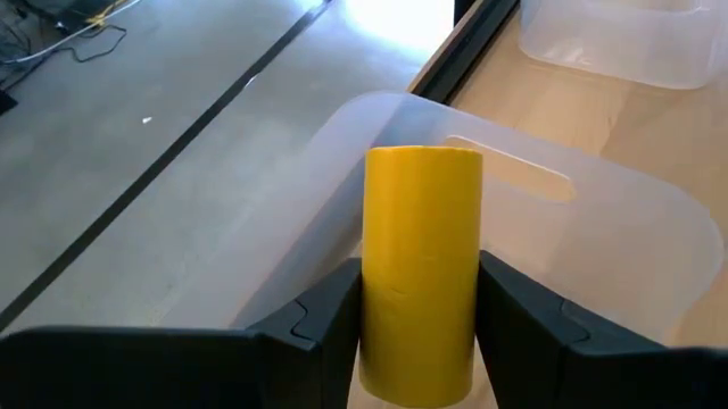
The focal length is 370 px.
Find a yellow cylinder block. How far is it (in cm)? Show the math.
Pixel: (423, 183)
Opposite edges: (363, 274), (475, 279)
Size in the image = sqrt((475 - 363)**2 + (279 - 274)**2) = 112 px
Physical size ~ 2.7 cm
Distance = focal length * physical size / size in the image = 370 * 2.7 / 112 = 8.9 cm
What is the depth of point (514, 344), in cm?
7.4
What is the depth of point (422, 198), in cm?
8.2
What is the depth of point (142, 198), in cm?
143.2
